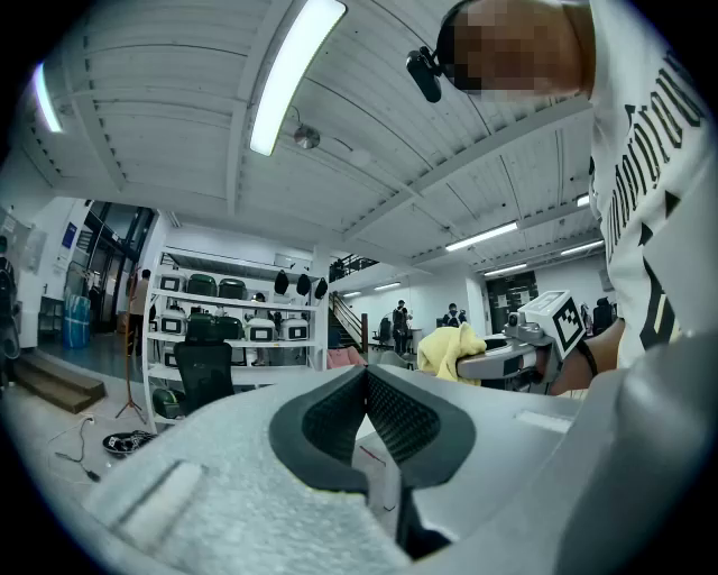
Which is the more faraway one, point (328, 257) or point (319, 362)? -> point (328, 257)
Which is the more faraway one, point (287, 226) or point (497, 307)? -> point (497, 307)
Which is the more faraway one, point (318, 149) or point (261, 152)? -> point (318, 149)
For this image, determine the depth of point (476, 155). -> about 1.19 m
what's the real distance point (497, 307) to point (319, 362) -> about 5.58 m
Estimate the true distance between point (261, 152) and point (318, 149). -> about 0.60 m
